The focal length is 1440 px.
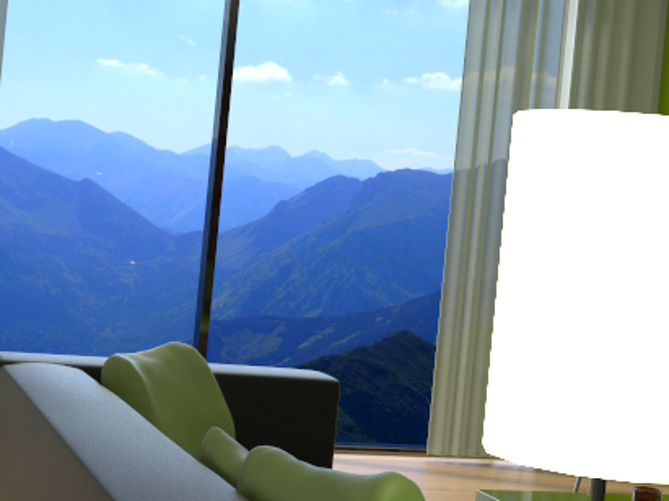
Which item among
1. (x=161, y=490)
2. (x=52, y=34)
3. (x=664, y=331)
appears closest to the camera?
(x=664, y=331)

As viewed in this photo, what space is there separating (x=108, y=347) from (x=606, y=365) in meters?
11.4

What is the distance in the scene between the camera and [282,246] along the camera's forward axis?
1292 centimetres

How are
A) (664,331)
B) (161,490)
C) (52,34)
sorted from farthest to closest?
1. (52,34)
2. (161,490)
3. (664,331)

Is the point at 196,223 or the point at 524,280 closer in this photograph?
the point at 524,280

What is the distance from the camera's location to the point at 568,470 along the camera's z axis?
157 centimetres

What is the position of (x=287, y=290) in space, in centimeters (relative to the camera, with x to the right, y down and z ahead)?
(-42, 36, 1293)

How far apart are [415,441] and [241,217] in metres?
2.54

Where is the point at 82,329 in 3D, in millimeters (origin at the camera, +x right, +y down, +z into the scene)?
(-2199, 687, 12611)

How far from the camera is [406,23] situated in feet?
42.2

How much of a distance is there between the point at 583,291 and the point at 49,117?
36.9ft

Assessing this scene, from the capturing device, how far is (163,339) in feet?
42.0

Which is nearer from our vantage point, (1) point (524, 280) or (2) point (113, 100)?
(1) point (524, 280)

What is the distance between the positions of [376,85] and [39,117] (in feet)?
9.75

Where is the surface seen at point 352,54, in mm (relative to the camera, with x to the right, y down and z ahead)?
(160, -1756, 12896)

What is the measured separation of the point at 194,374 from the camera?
404 centimetres

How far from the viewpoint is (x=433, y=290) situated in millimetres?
12863

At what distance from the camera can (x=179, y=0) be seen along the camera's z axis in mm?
12707

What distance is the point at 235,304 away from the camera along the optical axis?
12905 mm

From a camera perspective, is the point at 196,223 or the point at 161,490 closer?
the point at 161,490

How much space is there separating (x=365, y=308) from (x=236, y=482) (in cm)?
1024

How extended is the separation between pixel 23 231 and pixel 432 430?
6435 mm

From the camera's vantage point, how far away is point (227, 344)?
42.3ft
